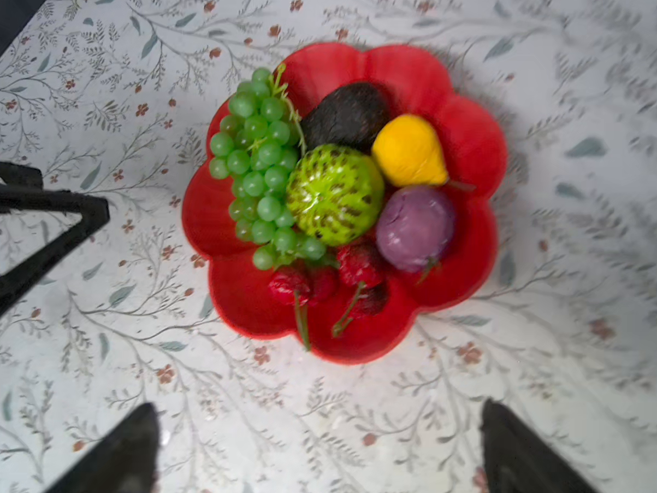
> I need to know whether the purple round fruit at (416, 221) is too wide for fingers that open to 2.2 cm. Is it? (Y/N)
Y
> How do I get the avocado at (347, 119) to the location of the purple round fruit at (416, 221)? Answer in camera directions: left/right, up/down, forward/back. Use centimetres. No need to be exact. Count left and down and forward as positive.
[-4, +8, -5]
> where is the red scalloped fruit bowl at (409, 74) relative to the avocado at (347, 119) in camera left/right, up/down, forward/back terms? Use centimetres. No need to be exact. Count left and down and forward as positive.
[-5, -4, +2]
